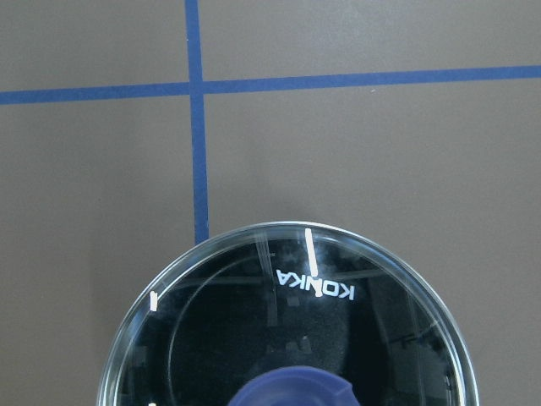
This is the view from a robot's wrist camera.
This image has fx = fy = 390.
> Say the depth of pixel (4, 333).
~27.1 cm
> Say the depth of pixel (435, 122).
~29.7 cm
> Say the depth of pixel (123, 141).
~29.0 cm
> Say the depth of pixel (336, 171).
~29.0 cm
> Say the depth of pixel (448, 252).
~28.5 cm
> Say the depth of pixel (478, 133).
~29.6 cm
